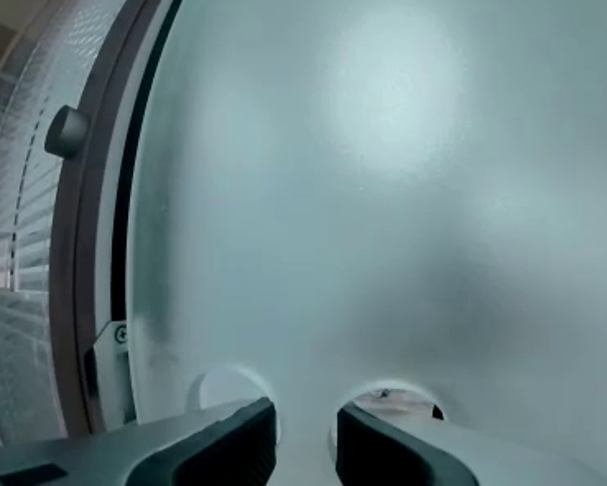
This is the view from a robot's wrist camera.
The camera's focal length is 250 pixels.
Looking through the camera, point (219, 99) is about 16.0 cm away.
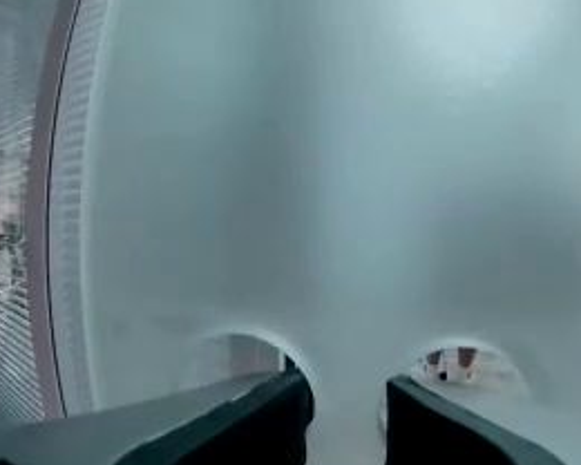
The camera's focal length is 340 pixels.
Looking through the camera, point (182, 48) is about 37.5 cm away.
